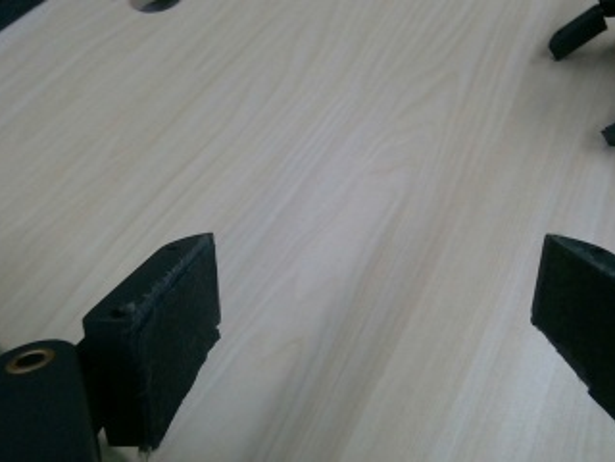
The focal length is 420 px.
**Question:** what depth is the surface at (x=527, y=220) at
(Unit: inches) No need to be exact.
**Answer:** Approx. 10 in.

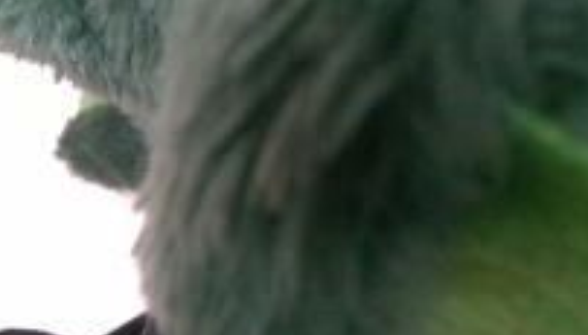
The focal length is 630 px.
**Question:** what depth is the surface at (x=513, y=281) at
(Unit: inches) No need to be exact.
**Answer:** Approx. 2 in.

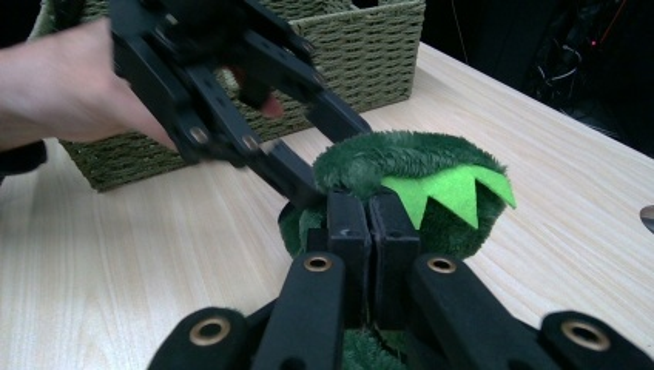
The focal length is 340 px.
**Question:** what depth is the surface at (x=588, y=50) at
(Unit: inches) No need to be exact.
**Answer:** Approx. 54 in.

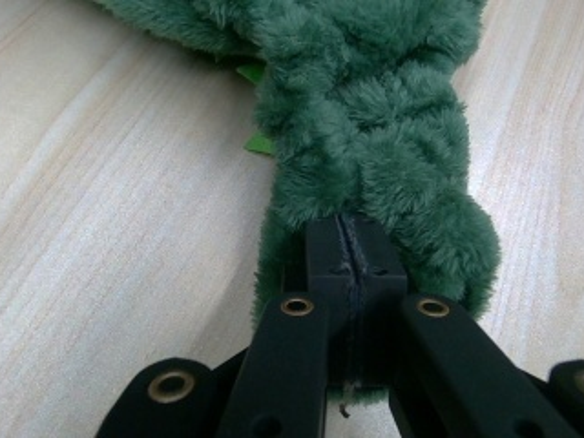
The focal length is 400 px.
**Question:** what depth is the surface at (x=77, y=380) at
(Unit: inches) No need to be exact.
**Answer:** Approx. 4 in.

